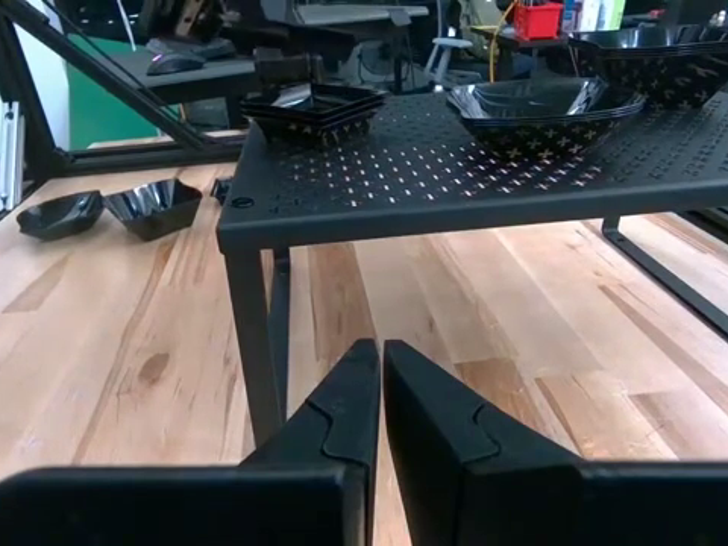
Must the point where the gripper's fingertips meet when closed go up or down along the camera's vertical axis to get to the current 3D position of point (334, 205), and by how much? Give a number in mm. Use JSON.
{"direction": "up", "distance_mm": 47}

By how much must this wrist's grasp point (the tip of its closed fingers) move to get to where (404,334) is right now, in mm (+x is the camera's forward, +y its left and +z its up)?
(246, -24, -25)

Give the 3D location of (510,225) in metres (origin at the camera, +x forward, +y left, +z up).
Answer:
(0.207, -0.060, 0.020)

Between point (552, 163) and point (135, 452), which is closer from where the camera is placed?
point (552, 163)

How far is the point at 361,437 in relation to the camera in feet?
0.211

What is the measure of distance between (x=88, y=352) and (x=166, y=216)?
0.629 ft

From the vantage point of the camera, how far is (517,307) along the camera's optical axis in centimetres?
37.8

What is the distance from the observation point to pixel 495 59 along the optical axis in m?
2.892

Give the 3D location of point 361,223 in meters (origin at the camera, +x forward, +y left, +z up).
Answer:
(0.199, 0.001, 0.020)

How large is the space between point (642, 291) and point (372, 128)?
0.245m

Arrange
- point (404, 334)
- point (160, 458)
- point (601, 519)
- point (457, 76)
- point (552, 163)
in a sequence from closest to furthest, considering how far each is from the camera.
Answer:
point (601, 519) < point (552, 163) < point (160, 458) < point (404, 334) < point (457, 76)

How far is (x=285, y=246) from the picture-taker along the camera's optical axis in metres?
0.200

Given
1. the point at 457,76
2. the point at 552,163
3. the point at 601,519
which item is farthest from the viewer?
the point at 457,76

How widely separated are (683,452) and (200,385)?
0.275 meters

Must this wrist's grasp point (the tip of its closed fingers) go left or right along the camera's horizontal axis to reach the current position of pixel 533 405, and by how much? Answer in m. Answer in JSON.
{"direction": "right", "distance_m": 0.094}

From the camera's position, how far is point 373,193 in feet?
0.712

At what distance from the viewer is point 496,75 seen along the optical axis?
9.698 ft

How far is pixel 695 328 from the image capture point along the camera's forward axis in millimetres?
347

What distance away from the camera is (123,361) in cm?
33.8

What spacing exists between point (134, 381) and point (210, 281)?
12.7 cm

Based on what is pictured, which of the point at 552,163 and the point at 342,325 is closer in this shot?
the point at 552,163

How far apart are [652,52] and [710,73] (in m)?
0.037

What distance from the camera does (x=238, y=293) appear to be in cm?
21.2

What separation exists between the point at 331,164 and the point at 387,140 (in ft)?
0.161

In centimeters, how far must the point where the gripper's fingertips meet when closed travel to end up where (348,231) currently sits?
9.7

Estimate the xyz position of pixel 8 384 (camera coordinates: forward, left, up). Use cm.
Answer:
(32.0, 24.3, -7.6)

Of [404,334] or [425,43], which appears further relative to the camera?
[425,43]
